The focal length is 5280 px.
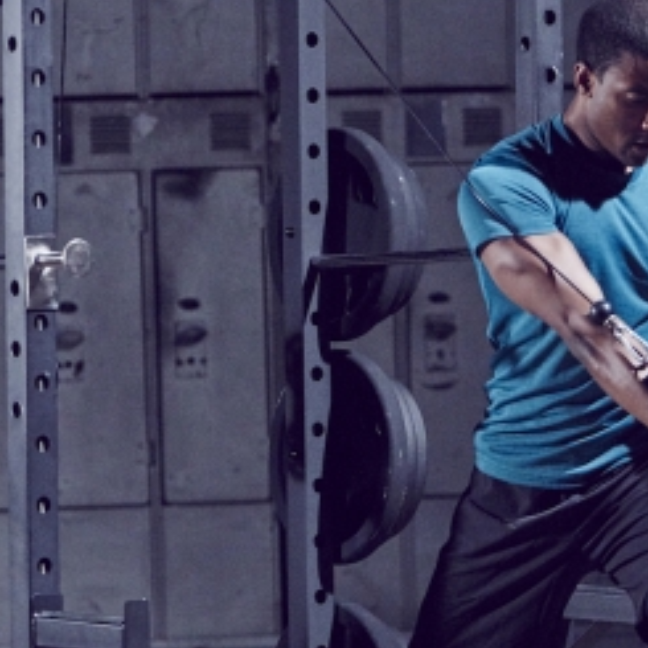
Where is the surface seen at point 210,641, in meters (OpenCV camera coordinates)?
(-0.32, 0.90, 15.01)

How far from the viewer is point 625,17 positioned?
29.5 ft

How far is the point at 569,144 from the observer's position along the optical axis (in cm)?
922

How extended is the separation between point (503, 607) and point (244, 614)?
5667 millimetres

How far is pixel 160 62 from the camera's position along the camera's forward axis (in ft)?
49.1

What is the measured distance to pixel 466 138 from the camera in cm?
1510

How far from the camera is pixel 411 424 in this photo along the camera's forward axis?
33.0ft

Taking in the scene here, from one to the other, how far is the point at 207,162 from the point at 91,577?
48.2 inches

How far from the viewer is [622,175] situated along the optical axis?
30.3ft

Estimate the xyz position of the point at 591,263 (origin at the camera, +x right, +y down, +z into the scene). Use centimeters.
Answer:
(46, -11, 916)

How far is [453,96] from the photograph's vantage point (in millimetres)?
15101

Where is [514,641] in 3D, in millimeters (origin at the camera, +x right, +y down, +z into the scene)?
(339, 566, 9423)

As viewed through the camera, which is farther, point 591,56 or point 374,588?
point 374,588

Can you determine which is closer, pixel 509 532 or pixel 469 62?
pixel 509 532

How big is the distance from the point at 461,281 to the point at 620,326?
654 centimetres

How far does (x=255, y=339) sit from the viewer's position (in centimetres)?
1507

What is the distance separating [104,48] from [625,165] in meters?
5.89

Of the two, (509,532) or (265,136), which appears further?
(265,136)

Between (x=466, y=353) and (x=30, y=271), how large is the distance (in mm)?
6397

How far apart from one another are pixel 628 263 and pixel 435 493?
6.08m

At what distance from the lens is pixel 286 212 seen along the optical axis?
1034 centimetres
